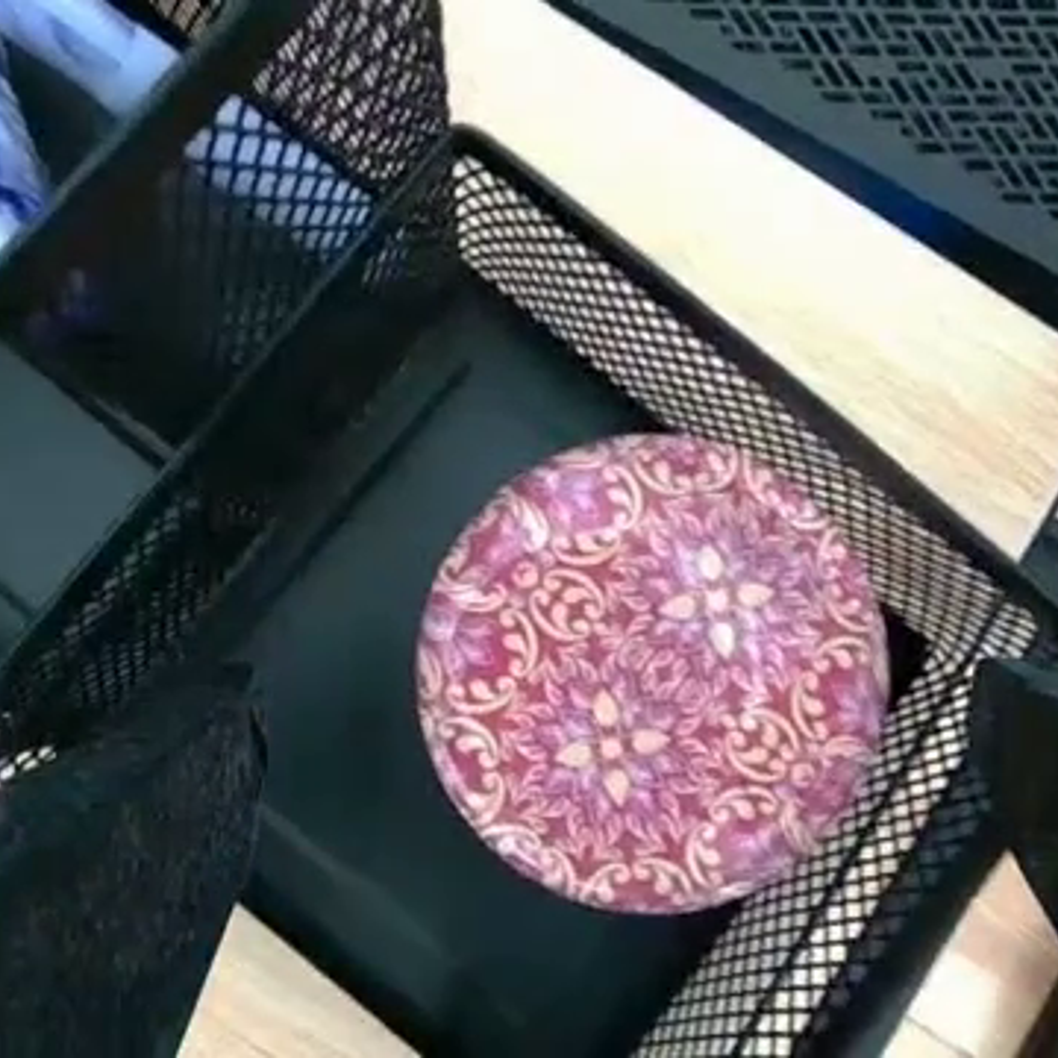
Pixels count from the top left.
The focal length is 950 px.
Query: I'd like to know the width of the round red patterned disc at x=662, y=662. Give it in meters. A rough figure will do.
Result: approximately 0.06 m
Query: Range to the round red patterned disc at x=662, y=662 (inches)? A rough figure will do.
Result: approximately 5 in
